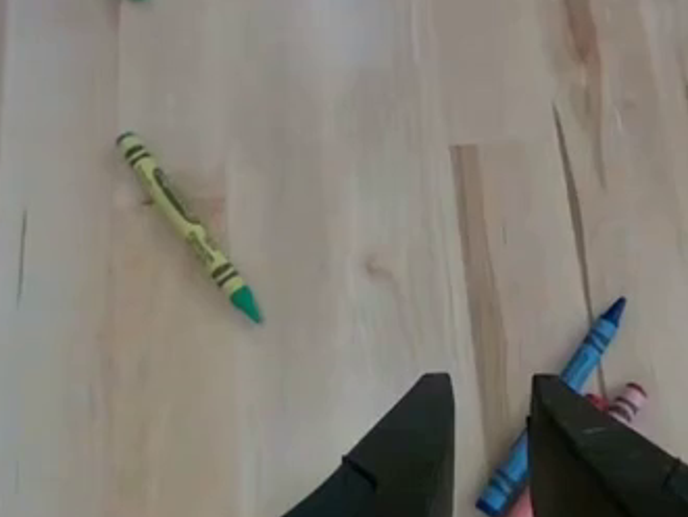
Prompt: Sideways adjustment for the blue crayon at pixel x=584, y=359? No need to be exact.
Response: right: 41 millimeters

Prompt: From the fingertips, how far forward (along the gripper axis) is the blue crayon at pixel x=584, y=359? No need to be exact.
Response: 122 millimeters

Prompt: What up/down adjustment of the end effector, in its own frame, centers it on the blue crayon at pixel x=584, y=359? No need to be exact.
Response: down: 50 millimeters

